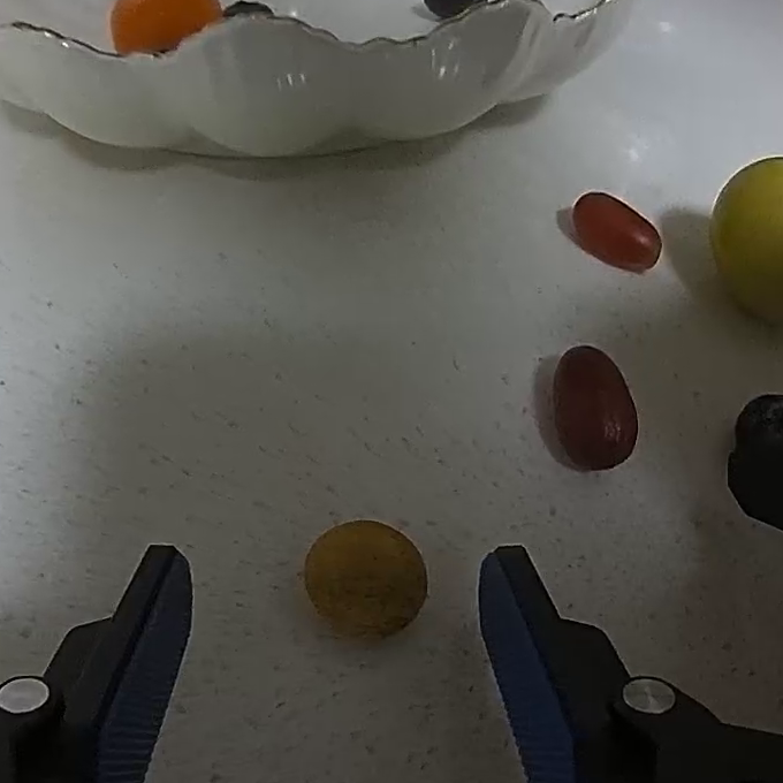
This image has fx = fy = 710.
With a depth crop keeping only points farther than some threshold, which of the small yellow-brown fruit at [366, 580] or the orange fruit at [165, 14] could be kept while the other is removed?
The orange fruit

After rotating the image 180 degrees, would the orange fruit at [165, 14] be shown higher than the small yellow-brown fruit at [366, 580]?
No

